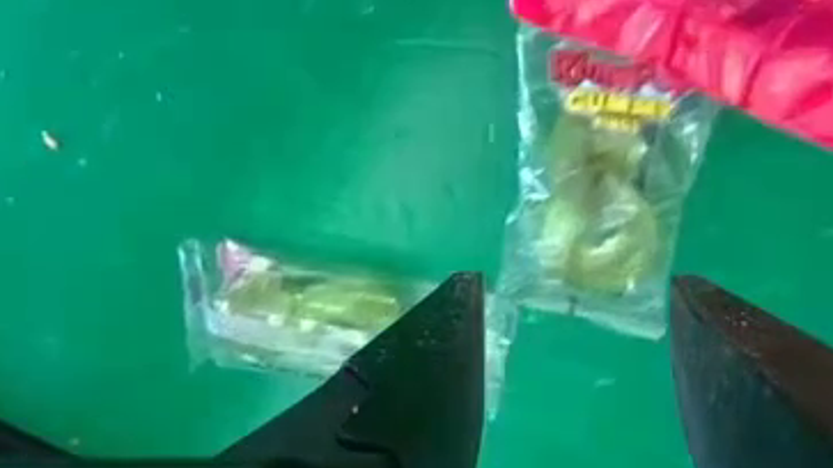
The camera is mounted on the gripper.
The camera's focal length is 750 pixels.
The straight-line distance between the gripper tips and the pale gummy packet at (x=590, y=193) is 4.2 centimetres.
